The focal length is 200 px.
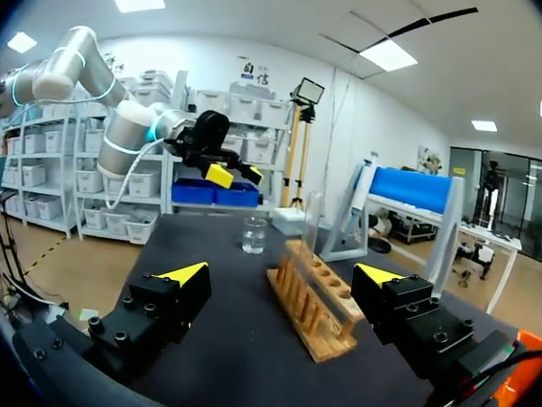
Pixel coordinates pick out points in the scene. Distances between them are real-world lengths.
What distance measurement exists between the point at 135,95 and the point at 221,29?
1.353m

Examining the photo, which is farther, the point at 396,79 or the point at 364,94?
the point at 364,94

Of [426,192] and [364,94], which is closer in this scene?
[426,192]

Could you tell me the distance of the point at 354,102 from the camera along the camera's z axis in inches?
106.64

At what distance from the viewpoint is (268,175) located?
2.512 m

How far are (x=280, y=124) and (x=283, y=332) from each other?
6.329ft

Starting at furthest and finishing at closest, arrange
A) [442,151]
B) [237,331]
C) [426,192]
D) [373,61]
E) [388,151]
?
1. [442,151]
2. [388,151]
3. [373,61]
4. [426,192]
5. [237,331]

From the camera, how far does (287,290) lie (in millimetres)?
347

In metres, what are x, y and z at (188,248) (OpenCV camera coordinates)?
(-0.221, 0.122, 0.499)

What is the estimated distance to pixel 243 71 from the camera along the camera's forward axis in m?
2.144

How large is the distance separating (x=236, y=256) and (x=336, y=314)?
11.30 inches

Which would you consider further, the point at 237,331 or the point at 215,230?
the point at 215,230

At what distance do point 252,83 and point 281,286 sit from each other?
2505mm

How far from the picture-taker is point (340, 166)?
285.7cm

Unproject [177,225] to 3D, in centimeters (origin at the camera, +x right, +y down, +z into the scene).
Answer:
(-32.3, 7.9, 64.5)

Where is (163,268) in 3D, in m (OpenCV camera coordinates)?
(-0.238, 0.145, 0.384)

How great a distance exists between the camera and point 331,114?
263.2 cm

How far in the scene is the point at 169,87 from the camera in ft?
5.593

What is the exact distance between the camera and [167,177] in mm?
1720

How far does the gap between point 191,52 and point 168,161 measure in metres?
1.526

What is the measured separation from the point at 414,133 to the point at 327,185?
8.399 ft

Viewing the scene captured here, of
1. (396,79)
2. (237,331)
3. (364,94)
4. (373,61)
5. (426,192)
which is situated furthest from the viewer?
(364,94)

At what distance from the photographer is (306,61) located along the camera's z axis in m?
2.337
